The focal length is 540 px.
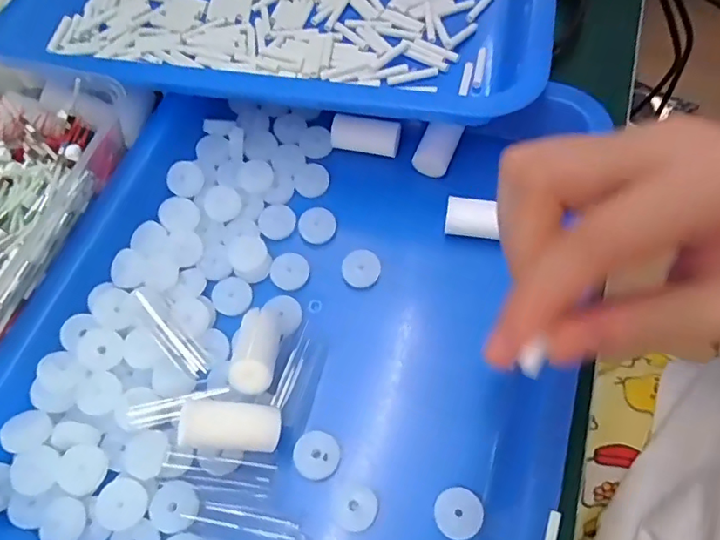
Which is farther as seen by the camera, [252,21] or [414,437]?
[252,21]

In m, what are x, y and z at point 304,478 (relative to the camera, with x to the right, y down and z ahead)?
(-0.025, 0.095, 0.248)

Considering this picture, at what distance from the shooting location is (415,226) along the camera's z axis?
316 millimetres

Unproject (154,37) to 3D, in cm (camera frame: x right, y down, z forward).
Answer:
(-13.4, -15.2, 35.5)

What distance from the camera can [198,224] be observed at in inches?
12.33

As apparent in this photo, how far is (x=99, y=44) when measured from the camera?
1.163 feet

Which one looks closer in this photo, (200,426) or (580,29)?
(200,426)

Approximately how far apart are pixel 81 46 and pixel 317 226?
0.202 m

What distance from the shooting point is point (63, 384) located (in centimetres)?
26.4

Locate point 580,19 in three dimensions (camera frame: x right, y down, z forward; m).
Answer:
(0.161, -0.183, 0.397)

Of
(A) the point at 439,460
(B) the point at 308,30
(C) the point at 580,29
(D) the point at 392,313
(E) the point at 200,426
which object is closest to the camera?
(E) the point at 200,426

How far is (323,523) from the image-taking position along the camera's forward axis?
9.40 inches

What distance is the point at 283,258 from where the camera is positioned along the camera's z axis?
0.987ft

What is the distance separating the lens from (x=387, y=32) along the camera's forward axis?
1.117ft

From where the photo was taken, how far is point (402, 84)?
1.042 feet

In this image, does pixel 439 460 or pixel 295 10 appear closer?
pixel 439 460

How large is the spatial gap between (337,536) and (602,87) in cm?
37.6

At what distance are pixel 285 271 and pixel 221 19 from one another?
0.594ft

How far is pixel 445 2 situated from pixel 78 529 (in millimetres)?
356

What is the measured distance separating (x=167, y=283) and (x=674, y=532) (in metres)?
0.345

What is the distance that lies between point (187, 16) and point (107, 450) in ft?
0.902

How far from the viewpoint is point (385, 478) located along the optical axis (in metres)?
0.250

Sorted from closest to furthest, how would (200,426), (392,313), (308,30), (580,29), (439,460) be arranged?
(200,426) < (439,460) < (392,313) < (308,30) < (580,29)
